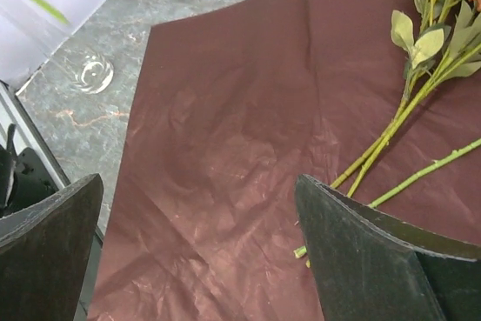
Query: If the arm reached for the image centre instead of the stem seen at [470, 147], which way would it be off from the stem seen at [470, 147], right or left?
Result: left
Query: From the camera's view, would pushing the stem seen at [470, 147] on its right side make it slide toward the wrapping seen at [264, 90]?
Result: yes
